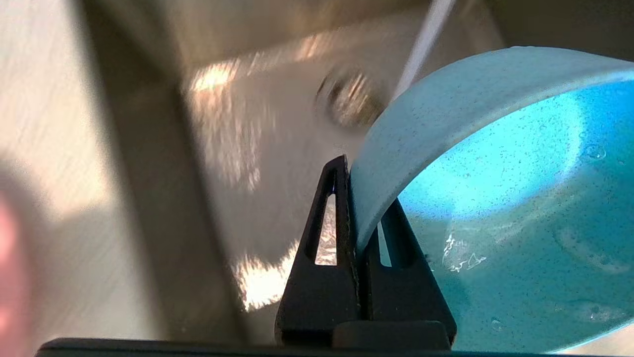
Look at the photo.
The camera is separated from the surface at (x=495, y=24) by 46 cm.
The teal-blue bowl at (x=495, y=198) sits 16 cm from the camera.
The surface at (x=370, y=45) lies at roughly 46 cm from the camera.
The vector from the surface at (x=495, y=24) to the teal-blue bowl at (x=495, y=198) has a length of 42 cm.
Given the surface at (x=196, y=80) and the surface at (x=81, y=19), the farther one from the lens is the surface at (x=196, y=80).
